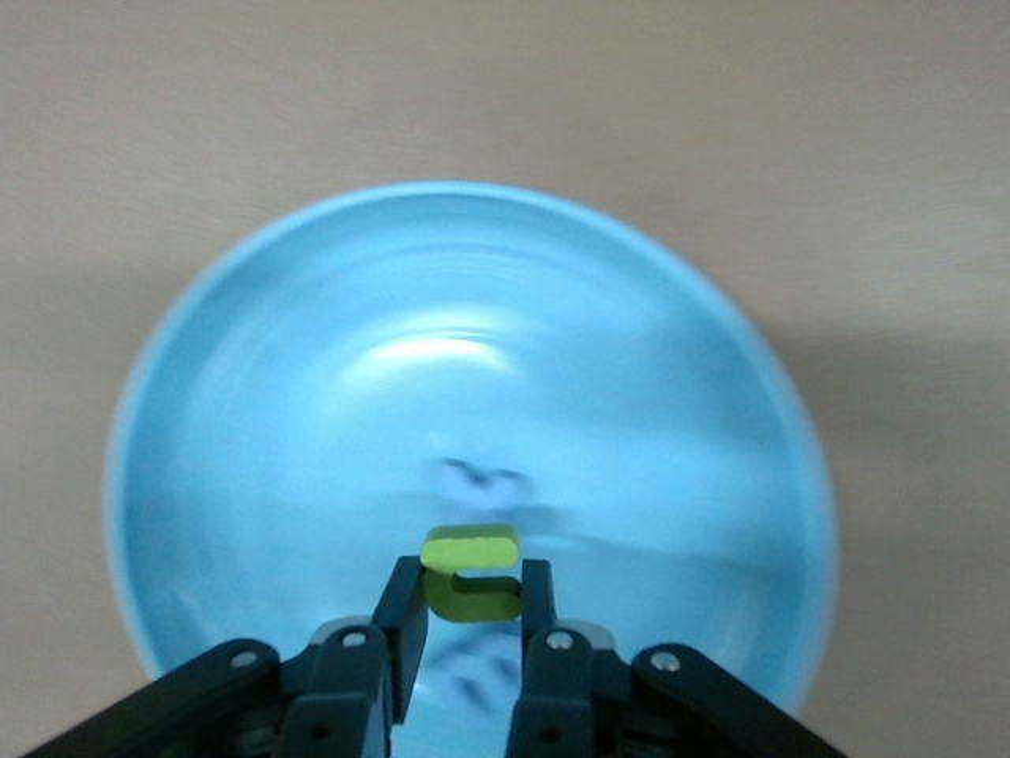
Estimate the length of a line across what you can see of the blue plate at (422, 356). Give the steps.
Real size: about 20.4 cm
Opposite edges: (117, 417), (820, 455)
Size in the image = sqrt((820 - 117)^2 + (455 - 417)^2) = 704 px
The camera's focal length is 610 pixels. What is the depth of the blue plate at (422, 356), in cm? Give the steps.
Distance = focal length * real size / size in the image = 610 * 20.4 / 704 = 17.7 cm
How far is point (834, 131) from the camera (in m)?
0.166
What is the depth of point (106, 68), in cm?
18.6
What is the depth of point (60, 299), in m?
0.199
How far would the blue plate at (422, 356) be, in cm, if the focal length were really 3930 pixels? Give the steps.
Distance = focal length * real size / size in the image = 3930 * 20.4 / 704 = 113.9 cm
